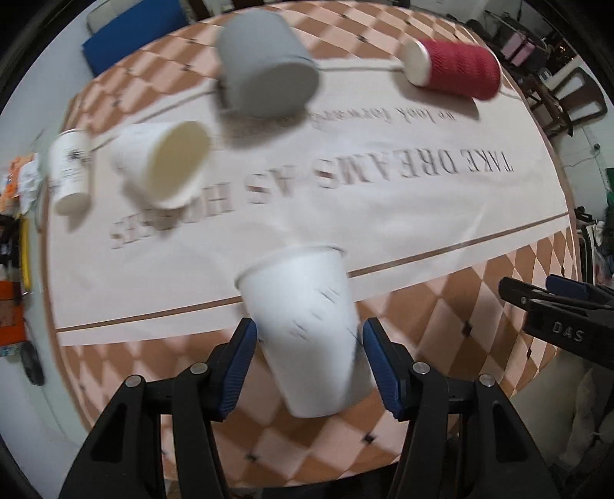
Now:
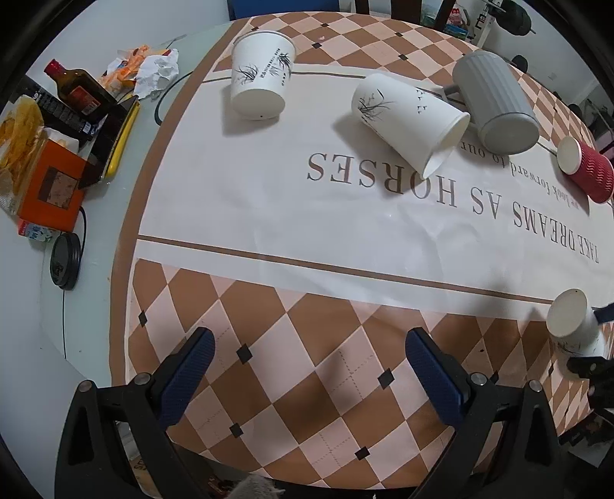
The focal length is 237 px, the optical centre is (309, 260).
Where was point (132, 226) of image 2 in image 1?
[50, 323]
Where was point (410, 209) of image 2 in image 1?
[183, 238]
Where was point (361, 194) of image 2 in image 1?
[147, 244]
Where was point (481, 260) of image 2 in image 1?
[275, 253]
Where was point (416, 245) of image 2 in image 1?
[197, 270]
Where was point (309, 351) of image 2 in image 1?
hidden
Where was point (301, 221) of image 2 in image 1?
[120, 286]
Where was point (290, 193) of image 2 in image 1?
[109, 266]
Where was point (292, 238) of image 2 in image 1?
[119, 302]
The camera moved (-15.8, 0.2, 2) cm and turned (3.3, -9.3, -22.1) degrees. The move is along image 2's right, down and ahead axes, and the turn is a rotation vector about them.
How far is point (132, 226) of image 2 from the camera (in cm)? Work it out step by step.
In image 1: (50, 323)
Lens distortion: too large to triangulate
Estimated depth ≈ 21.7 cm
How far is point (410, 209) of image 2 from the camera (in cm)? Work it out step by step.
In image 1: (183, 238)
Lens distortion: too large to triangulate
Estimated depth ≈ 19.2 cm
